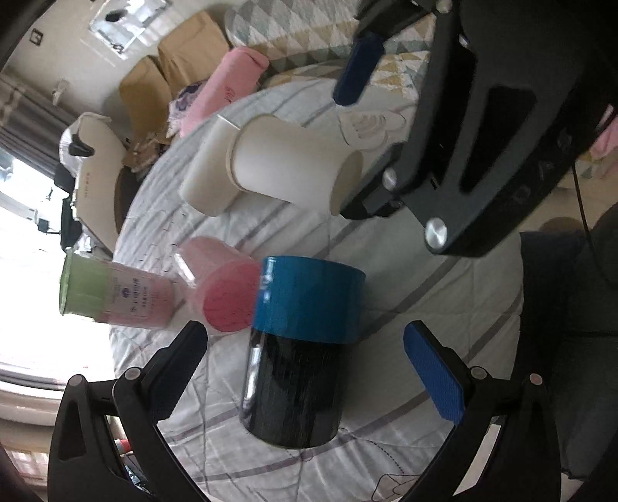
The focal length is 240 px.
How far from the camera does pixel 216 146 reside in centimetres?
18.5

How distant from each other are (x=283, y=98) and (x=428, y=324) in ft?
0.982

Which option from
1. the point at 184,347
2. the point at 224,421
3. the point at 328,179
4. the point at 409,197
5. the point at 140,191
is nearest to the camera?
the point at 409,197

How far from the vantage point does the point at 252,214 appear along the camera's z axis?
222 mm

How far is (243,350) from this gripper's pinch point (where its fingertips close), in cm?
8.9

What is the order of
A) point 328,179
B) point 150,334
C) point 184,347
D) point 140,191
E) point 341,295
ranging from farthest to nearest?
point 140,191, point 150,334, point 328,179, point 341,295, point 184,347

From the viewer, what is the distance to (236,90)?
2.538 feet

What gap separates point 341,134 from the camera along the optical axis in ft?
0.679

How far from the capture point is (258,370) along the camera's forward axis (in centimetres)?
11.4

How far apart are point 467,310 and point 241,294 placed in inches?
6.24

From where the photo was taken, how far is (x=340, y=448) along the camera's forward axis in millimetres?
131

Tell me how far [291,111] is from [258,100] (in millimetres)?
80

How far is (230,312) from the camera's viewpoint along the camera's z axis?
0.542 feet

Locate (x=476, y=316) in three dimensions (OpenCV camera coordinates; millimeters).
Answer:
(115, 41, 123)

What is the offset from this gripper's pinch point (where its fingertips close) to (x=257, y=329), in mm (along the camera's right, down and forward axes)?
(-24, 6, -8)

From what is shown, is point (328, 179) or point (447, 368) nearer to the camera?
point (447, 368)

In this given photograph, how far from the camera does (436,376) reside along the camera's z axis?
0.073 m

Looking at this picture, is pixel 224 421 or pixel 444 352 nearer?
pixel 444 352

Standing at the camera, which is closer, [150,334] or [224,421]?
[224,421]

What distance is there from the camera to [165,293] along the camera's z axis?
9.07 inches

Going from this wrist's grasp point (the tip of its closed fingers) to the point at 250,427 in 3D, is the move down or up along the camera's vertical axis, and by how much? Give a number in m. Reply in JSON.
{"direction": "down", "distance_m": 0.063}

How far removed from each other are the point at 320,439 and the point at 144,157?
1769mm

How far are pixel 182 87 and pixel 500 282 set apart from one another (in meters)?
1.703

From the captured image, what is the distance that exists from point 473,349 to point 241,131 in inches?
8.93

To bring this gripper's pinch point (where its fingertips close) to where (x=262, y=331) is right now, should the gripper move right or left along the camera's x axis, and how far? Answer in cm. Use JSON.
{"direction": "left", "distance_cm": 2.2}

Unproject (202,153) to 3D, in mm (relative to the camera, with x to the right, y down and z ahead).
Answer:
(-95, -94, 194)

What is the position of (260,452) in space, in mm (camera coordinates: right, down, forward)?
(-37, 171, 150)
